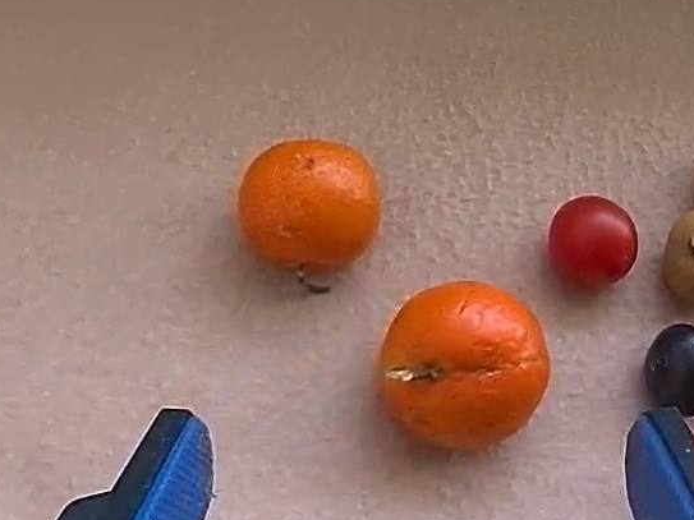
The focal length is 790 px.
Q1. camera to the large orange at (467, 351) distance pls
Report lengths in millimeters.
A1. Approx. 171 millimeters.

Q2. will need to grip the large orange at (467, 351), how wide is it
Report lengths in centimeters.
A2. Approx. 3.8 centimeters.

